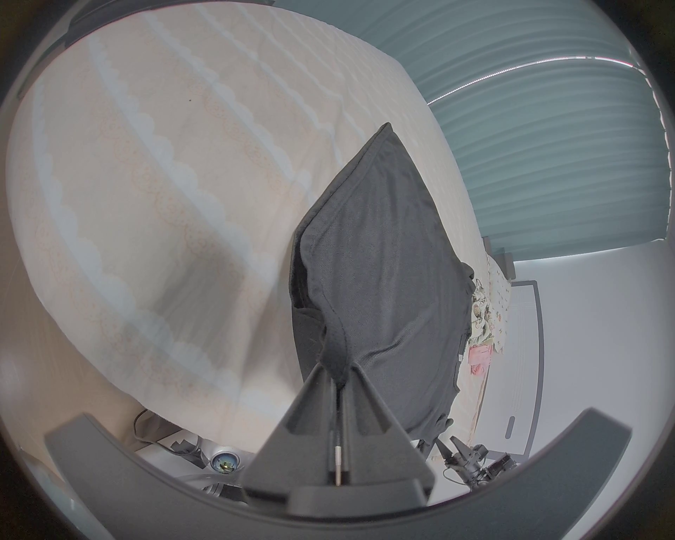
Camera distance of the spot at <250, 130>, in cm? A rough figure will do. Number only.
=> 12
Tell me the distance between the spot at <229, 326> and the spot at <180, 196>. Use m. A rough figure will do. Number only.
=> 0.09
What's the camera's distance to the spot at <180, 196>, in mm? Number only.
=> 88
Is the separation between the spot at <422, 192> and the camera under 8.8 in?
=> no
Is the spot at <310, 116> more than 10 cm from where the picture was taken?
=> yes
